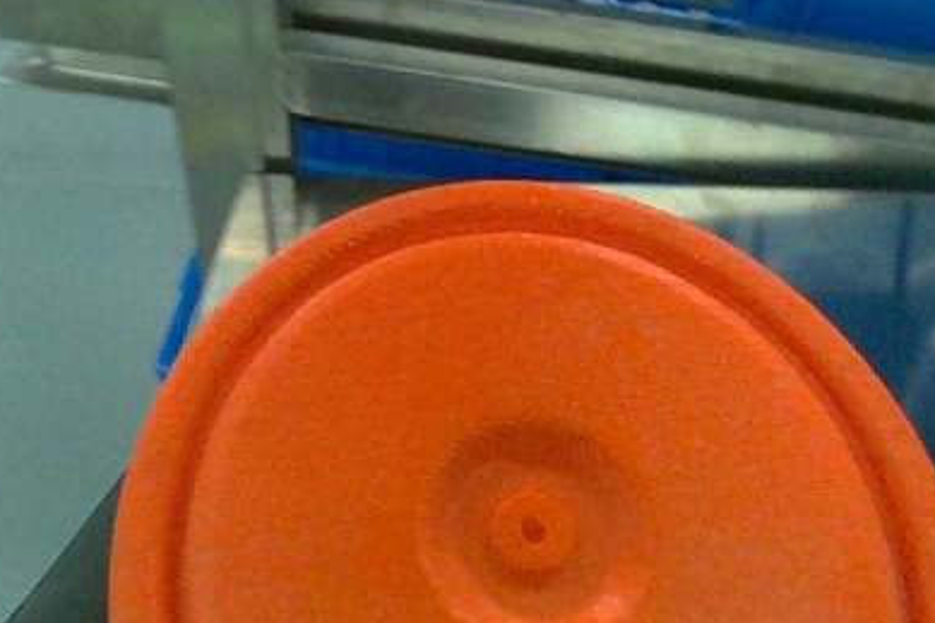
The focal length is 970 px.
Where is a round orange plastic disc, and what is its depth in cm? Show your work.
Pixel: (510, 470)
Opposite edges: (133, 465), (931, 465)
Apparent size = 931 - 133 = 798 px
Actual size ≈ 5.4 cm
Distance = focal length * actual size / apparent size = 970 * 5.4 / 798 = 6.6 cm
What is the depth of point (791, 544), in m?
0.063
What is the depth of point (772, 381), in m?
0.065
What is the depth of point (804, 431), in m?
0.064
